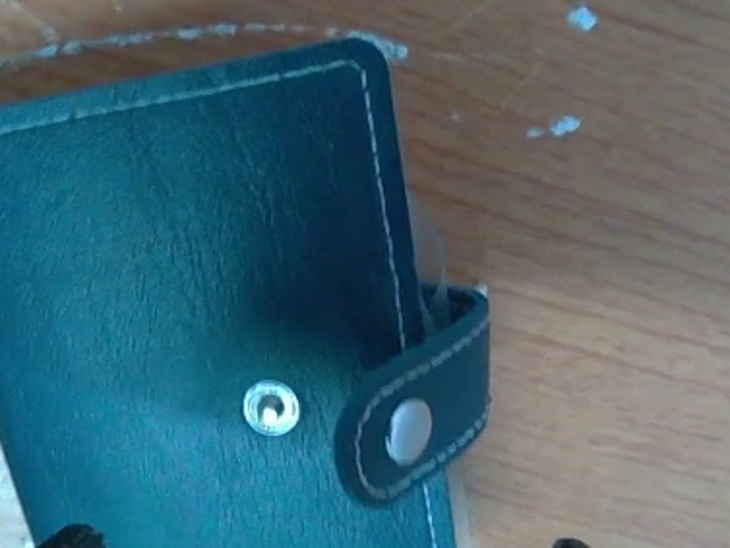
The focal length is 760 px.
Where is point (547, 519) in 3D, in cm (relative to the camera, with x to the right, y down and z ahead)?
(3.7, 5.0, 15.5)

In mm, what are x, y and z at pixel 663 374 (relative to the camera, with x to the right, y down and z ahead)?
(57, 20, 148)

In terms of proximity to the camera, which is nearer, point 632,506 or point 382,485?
point 382,485

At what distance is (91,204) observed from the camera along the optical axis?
107 mm

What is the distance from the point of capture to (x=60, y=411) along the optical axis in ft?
0.385

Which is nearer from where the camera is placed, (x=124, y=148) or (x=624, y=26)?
(x=124, y=148)

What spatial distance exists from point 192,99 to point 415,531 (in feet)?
0.245

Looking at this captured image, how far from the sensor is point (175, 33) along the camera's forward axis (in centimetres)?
12.8

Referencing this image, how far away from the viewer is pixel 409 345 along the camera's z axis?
11.1 centimetres

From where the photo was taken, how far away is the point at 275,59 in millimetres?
101

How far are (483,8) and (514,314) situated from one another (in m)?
0.054

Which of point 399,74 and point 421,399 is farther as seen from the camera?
point 399,74

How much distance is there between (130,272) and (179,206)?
13 mm

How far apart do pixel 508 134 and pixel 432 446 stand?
2.23 inches

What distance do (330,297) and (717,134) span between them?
0.256 feet

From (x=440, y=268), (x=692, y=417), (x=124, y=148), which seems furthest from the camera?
(x=692, y=417)

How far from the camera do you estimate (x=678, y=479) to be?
0.507 ft

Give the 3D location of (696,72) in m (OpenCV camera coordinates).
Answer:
(0.057, -0.034, 0.135)

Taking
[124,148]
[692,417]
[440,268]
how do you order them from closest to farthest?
[124,148] < [440,268] < [692,417]

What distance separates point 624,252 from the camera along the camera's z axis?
0.142 m

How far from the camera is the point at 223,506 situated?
120 millimetres

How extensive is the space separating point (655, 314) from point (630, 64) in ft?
0.151

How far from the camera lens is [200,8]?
5.00 inches
